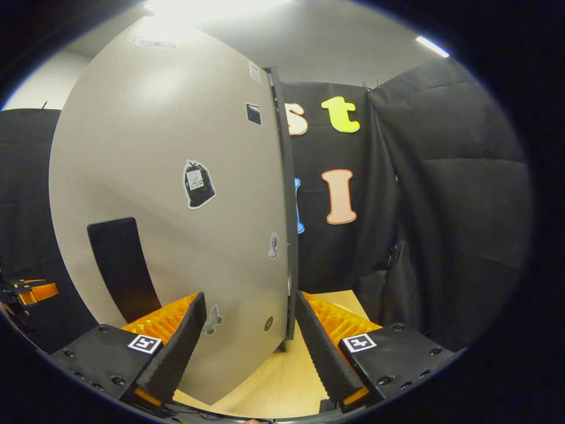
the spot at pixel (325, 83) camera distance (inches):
35.6
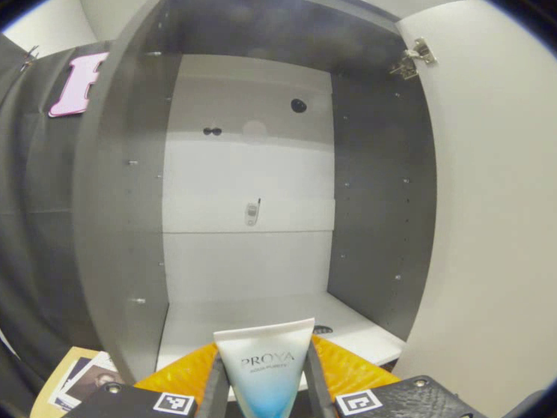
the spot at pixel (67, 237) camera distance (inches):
17.3
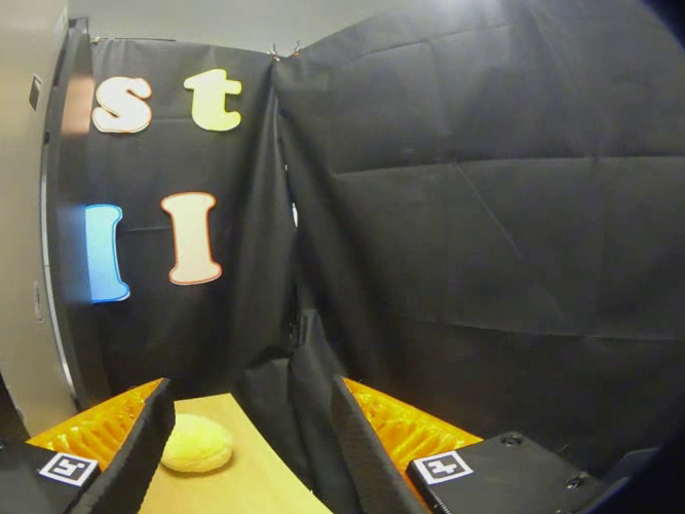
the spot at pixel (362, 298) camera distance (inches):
35.1
